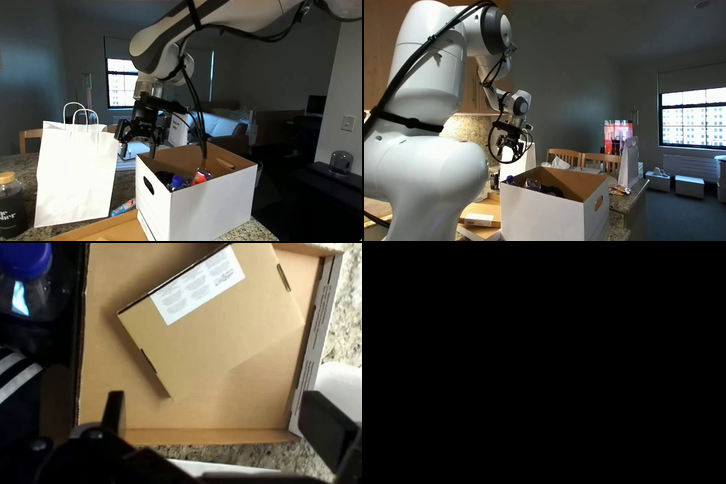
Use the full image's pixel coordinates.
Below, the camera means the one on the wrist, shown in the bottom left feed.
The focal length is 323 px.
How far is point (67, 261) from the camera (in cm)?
21.2
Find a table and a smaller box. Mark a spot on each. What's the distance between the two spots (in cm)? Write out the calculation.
Table: pixel (351, 340), depth ≈ 61.0 cm
Smaller box: pixel (222, 323), depth ≈ 46.8 cm
Difference in the image plane ≈ 27.2 cm
Depth difference = 61.0 − 46.8 = 14.2 cm
Total distance = √(difference in the image plane² + depth difference²) = √(27.2² + 14.2²) = 30.7 cm
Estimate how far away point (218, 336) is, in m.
0.474
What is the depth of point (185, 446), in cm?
55.6
